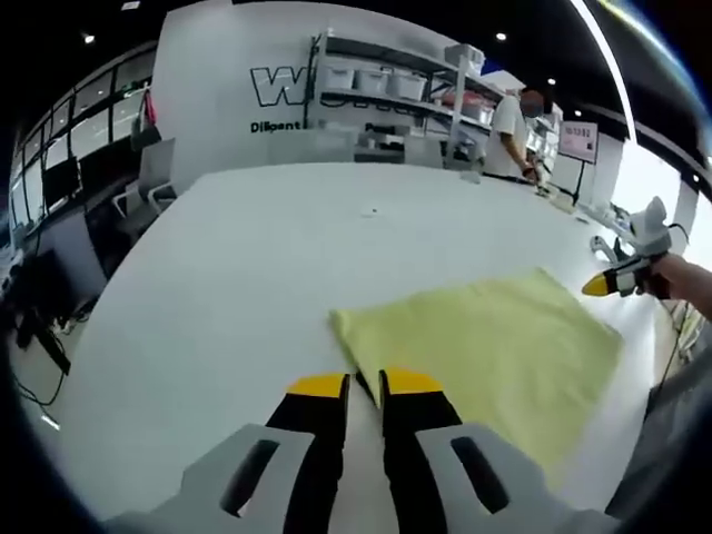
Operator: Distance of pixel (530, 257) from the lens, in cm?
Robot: About 37.0 cm.
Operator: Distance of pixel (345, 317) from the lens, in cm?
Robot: About 21.5 cm.
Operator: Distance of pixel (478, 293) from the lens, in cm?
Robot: About 26.2 cm.
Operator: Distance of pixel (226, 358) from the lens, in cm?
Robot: About 16.2 cm.
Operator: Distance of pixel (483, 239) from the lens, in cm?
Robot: About 40.4 cm.
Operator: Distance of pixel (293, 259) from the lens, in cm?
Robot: About 29.3 cm.
